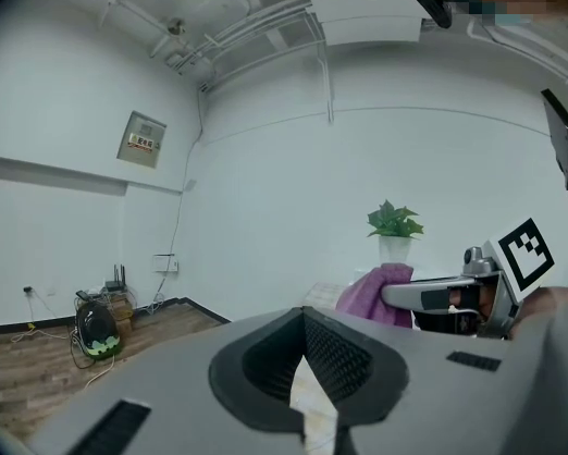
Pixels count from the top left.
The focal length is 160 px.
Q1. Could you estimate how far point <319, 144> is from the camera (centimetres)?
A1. Approx. 124.3 centimetres

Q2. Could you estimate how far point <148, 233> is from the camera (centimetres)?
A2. Approx. 162.2 centimetres

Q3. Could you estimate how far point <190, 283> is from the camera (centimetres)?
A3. Approx. 191.4 centimetres

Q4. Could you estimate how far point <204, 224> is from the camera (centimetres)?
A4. Approx. 181.0 centimetres

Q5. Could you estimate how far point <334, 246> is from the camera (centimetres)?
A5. Approx. 115.6 centimetres

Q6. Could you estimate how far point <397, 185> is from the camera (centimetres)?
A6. Approx. 97.3 centimetres

